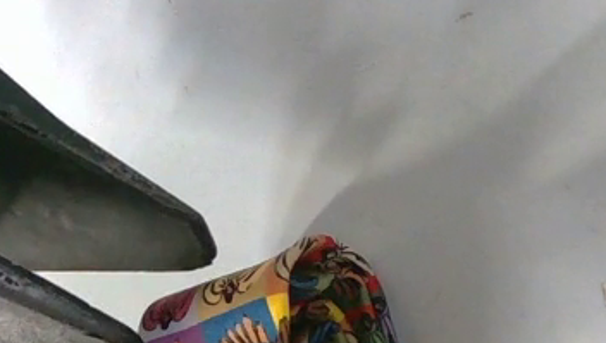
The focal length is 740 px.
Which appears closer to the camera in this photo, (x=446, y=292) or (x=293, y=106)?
(x=446, y=292)

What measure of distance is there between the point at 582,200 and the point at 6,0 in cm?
22.8

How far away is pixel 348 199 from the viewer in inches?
6.88

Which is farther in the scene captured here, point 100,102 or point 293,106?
point 100,102

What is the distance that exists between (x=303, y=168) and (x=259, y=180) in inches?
0.67

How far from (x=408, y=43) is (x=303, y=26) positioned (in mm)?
30

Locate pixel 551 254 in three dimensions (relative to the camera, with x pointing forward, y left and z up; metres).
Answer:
(0.141, -0.047, -0.016)

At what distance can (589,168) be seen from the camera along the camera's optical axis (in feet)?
0.440

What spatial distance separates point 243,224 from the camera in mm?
203

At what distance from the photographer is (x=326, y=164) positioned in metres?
0.179

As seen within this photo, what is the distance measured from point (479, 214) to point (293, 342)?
4.5 cm

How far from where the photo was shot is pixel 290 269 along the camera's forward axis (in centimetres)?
14.9

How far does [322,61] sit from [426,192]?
4.0 centimetres

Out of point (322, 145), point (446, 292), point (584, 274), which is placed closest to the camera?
point (584, 274)

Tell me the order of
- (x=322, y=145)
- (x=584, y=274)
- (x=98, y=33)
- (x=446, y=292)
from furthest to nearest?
(x=98, y=33) → (x=322, y=145) → (x=446, y=292) → (x=584, y=274)

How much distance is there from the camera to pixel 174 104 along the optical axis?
0.217 metres

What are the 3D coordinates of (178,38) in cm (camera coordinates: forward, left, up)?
(21.3, 3.5, 3.6)

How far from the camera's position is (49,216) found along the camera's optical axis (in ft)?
0.560

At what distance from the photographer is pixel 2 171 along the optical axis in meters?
0.166

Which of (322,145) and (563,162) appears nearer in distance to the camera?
(563,162)

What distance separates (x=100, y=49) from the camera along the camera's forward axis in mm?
241

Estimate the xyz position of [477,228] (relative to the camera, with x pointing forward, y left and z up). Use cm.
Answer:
(15.2, -3.5, -1.2)

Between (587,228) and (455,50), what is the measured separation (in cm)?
4.3
